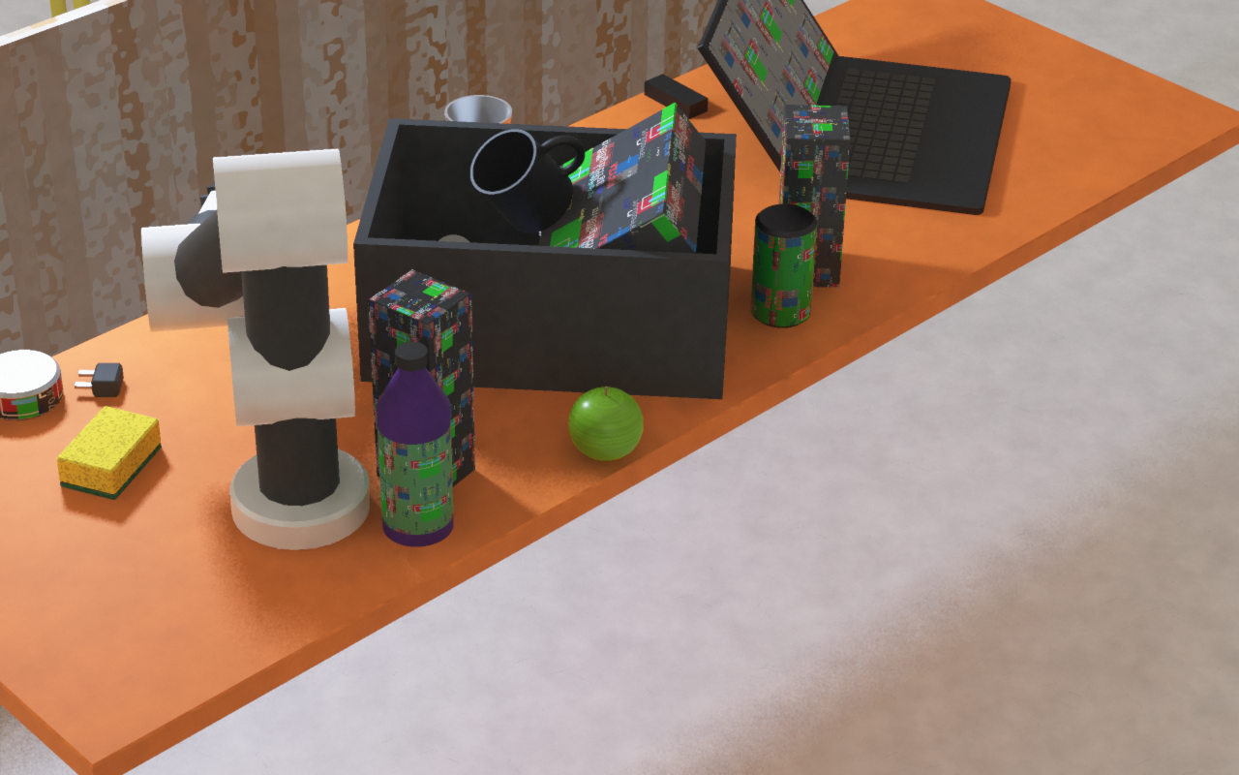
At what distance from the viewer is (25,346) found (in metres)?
3.168

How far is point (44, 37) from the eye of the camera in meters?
2.986

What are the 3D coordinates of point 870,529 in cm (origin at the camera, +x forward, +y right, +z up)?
(362.2, 35.1, -19.8)

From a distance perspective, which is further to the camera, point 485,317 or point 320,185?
point 485,317

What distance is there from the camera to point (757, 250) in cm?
277.3

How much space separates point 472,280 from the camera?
263.7 centimetres

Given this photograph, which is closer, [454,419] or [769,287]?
[454,419]

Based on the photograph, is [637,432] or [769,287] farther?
[769,287]

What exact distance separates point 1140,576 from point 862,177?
2.700ft

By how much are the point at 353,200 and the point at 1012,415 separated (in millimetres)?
1059

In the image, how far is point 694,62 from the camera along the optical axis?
3.834m

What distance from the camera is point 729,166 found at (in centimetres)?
275.9

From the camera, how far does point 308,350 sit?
7.814ft

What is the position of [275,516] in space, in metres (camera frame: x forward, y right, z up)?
(2.472, -0.328, -0.123)

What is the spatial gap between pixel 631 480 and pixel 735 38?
2.212 feet

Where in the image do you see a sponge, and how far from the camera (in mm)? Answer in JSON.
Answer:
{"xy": [108, 452], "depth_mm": 2550}

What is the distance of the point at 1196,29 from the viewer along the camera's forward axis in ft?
16.020

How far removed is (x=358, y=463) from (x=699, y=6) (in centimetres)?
144.2
